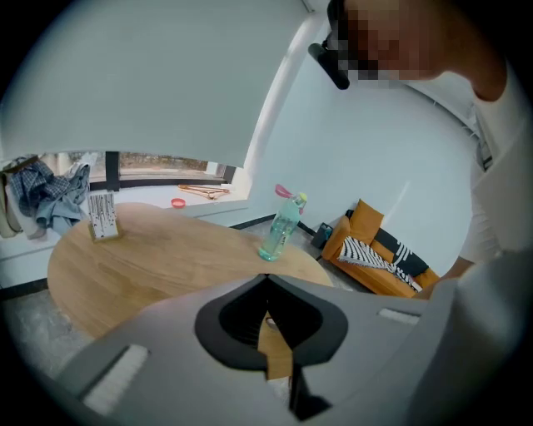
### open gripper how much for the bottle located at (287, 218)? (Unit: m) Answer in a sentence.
In reality, the bottle located at (287, 218) is 0.072m wide.

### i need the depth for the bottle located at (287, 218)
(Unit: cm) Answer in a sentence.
Along the camera's viewing axis, the bottle located at (287, 218) is 37.5cm out.

